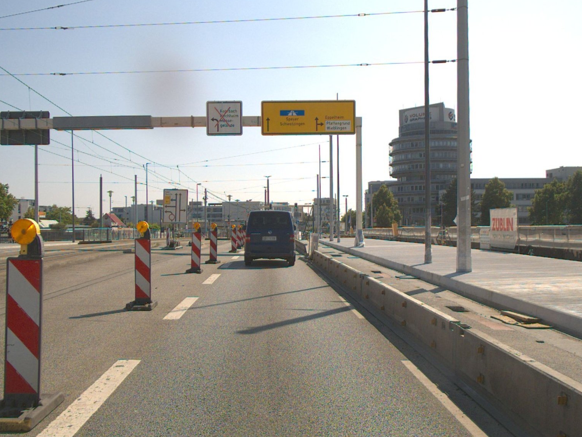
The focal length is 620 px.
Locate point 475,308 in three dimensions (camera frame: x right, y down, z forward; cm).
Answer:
(354, 166, 1197)

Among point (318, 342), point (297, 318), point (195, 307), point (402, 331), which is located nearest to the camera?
point (318, 342)

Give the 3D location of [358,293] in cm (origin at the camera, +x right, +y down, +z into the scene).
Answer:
(139, 146, 1271)

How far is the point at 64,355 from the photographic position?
6.89 meters

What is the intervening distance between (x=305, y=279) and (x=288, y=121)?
22.6 metres

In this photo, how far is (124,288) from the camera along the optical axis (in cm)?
1412

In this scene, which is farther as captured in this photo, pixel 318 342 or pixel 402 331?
pixel 402 331

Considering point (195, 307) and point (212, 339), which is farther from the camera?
point (195, 307)

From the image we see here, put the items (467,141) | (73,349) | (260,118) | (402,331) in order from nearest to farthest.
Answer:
(73,349), (402,331), (467,141), (260,118)

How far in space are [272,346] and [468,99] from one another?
1180 centimetres

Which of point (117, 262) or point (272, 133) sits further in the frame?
point (272, 133)

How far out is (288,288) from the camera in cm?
1443

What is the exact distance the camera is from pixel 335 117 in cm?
3813

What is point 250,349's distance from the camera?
7.56m

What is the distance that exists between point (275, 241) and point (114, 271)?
18.1 ft

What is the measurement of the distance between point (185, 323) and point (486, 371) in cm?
503

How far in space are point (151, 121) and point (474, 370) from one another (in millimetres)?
34662

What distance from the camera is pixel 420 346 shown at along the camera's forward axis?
7542 millimetres

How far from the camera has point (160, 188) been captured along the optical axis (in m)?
37.9

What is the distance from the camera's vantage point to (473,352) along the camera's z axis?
5823 mm

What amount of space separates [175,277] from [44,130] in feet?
84.0

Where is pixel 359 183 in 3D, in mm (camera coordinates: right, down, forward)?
(4227, -2066, 38383)

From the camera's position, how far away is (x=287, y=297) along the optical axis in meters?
12.8
